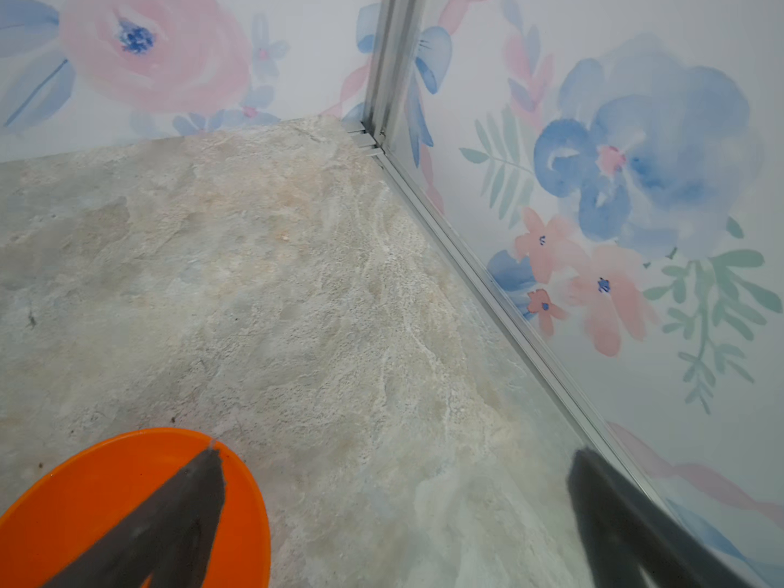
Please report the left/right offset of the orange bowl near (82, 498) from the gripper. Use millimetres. 149 to the left
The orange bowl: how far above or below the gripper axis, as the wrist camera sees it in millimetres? 79 down
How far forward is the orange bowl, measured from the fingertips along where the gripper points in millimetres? 42
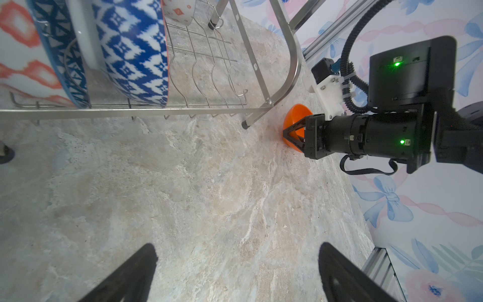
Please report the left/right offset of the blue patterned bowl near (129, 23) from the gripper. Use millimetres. 73 to the left
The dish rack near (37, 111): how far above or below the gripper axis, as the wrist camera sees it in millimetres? 61 up
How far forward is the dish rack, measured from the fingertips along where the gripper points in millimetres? 49
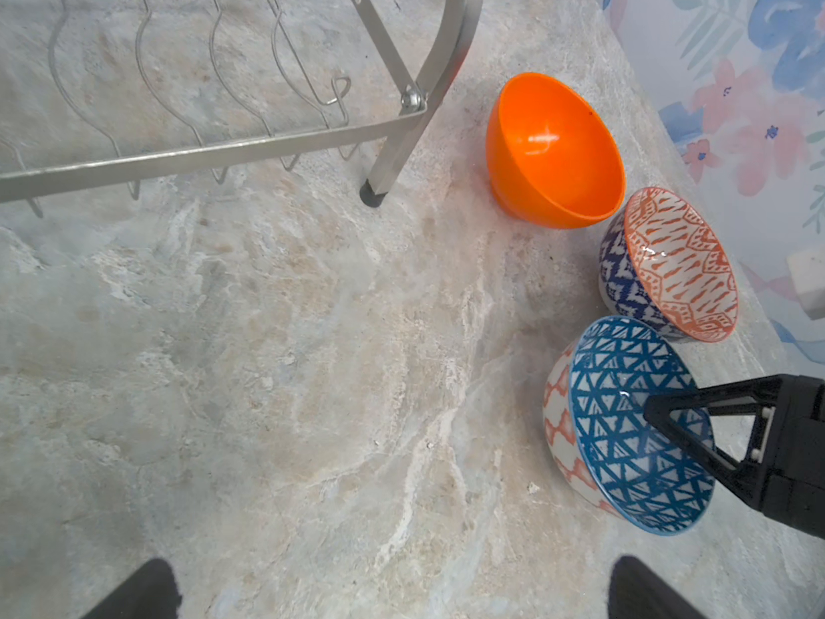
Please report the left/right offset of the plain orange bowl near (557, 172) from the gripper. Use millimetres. 127 to the right
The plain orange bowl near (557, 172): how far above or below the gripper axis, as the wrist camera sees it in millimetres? 27 up
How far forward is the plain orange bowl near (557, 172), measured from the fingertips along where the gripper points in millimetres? 296
